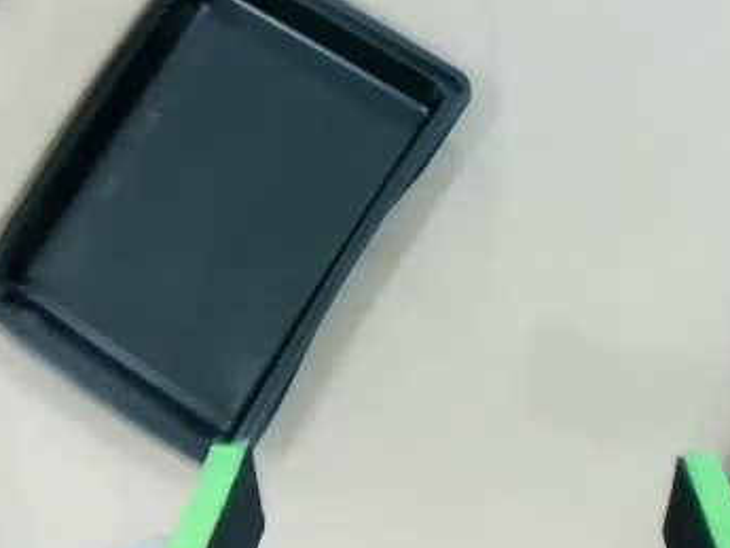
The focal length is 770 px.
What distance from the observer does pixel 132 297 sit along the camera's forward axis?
322 millimetres

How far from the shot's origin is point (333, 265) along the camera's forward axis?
0.30 meters

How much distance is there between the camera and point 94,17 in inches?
13.03

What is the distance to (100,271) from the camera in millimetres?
322

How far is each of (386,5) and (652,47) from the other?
0.13 metres

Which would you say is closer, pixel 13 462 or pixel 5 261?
pixel 5 261

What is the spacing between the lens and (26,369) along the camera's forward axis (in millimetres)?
322

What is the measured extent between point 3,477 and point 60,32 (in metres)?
0.21

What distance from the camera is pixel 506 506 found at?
1.035 feet

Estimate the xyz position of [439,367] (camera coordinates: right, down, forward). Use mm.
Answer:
(31, 40, 320)

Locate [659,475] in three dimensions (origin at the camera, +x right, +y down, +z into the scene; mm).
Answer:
(131, 92, 315)

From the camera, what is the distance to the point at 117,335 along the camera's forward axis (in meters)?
0.32

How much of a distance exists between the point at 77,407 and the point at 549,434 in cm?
21.0

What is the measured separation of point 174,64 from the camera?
32.6 cm

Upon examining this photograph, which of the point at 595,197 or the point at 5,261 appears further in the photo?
the point at 595,197

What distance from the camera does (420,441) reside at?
318mm

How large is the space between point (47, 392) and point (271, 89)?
169mm

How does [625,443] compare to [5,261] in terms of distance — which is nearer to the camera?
[5,261]

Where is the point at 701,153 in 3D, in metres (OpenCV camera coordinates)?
(0.155, -0.056, 0.323)

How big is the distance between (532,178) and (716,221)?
0.09 metres

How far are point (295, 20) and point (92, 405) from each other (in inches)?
7.55
